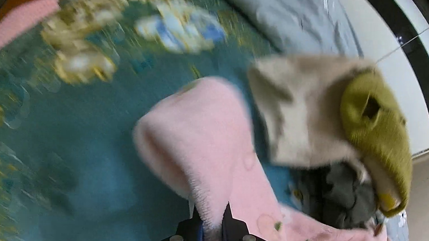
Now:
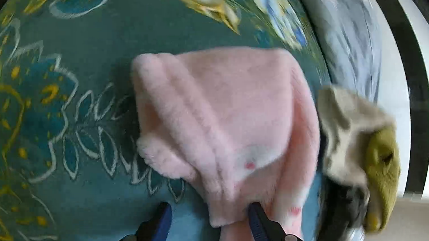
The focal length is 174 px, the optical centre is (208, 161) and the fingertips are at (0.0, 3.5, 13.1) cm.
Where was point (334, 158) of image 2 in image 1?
[281, 142]
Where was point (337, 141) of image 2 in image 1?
[279, 121]
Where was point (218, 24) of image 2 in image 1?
[92, 84]
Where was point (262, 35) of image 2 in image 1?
[144, 64]
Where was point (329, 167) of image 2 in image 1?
[277, 155]
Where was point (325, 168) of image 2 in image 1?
[273, 158]
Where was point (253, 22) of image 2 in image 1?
[135, 57]
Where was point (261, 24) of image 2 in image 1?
[145, 53]
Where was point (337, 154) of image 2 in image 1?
[284, 135]
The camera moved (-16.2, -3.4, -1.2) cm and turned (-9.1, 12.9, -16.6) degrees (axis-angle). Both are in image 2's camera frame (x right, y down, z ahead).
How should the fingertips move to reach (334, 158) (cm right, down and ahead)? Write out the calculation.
In image 1: (281, 142)
Lens distortion: too large to triangulate
Depth ≈ 24.6 cm
Right of the camera ≈ 22.0 cm
Down from the camera ≈ -0.6 cm
From the fingertips = (right, down, depth) - fingertips = (22.0, -0.6, 24.6) - (0.0, 3.5, 13.1) = (22.0, -4.1, 11.5) cm
Would the fingertips close on that exact spot? no
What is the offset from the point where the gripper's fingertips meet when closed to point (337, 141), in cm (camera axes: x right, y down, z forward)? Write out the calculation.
In image 1: (279, 121)
Lens distortion: too large to triangulate
Depth ≈ 24.8 cm
Right of the camera ≈ 23.0 cm
Down from the camera ≈ -3.6 cm
From the fingertips = (right, down, depth) - fingertips = (23.0, -3.6, 24.8) - (0.0, 3.5, 13.1) = (23.0, -7.1, 11.7) cm
Would the fingertips close on that exact spot? no
